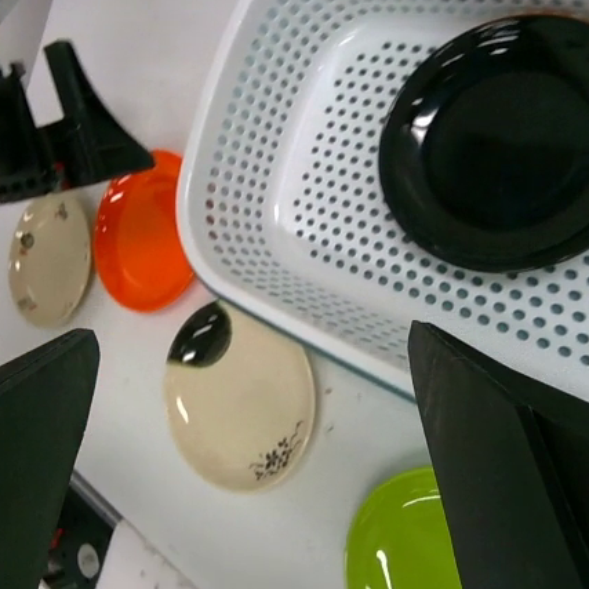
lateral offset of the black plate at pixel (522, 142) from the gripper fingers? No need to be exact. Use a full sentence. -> The left-right offset of the black plate at pixel (522, 142) with respect to the end effector is 15 centimeters right.
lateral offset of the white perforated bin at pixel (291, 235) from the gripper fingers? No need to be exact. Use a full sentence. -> The left-right offset of the white perforated bin at pixel (291, 235) with respect to the end effector is 2 centimeters right.
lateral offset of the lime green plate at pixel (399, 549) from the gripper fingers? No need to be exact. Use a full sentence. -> The left-right offset of the lime green plate at pixel (399, 549) with respect to the end effector is 9 centimeters right.
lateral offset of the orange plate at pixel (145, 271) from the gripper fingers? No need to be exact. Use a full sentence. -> The left-right offset of the orange plate at pixel (145, 271) with respect to the end effector is 11 centimeters left.
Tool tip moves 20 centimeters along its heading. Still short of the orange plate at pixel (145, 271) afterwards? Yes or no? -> yes
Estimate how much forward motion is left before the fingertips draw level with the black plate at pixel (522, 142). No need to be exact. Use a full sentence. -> Looking down the gripper's axis, the fingertips are behind the black plate at pixel (522, 142) by 17 centimeters.
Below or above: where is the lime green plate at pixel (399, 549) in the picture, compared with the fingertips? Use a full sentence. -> In the picture, the lime green plate at pixel (399, 549) is below the fingertips.
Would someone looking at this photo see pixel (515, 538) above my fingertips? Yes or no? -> No.
